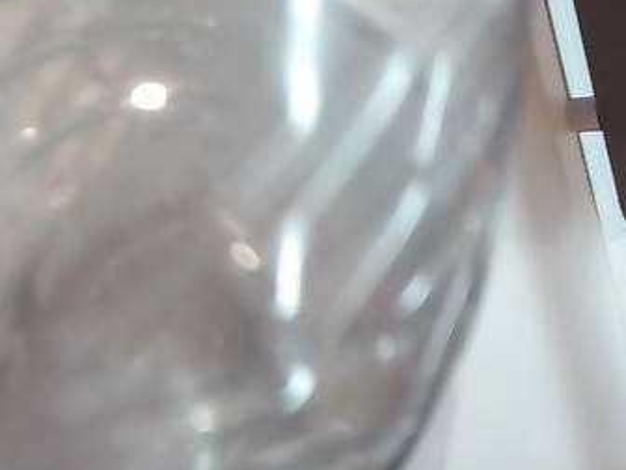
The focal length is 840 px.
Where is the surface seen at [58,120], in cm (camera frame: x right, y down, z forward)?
(-7.9, -3.6, 26.0)

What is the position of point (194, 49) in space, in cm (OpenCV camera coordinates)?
(-4.3, -6.7, 30.3)

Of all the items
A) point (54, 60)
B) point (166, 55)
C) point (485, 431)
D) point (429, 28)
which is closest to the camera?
point (54, 60)

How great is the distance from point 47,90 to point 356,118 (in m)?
0.165

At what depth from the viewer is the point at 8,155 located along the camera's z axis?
0.811ft

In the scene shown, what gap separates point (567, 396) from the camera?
1.859 feet

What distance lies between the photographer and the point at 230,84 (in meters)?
0.317

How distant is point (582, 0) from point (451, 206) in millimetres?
157

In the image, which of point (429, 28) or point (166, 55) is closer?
point (166, 55)

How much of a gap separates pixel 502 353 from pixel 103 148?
11.71 inches

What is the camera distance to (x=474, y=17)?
0.472 meters

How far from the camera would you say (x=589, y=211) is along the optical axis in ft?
1.962

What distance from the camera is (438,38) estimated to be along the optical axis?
0.443 m

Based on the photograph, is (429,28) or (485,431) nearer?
(429,28)

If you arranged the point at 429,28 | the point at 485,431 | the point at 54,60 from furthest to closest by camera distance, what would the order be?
the point at 485,431, the point at 429,28, the point at 54,60

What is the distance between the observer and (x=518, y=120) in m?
0.511

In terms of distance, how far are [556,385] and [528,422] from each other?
0.141 feet

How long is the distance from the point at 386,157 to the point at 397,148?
0.013 meters

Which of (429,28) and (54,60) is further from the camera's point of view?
(429,28)

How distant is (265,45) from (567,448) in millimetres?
361

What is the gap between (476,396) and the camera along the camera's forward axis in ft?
1.538

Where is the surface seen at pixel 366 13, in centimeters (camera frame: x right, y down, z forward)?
(2.5, -10.2, 38.7)

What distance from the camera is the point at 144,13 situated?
286mm
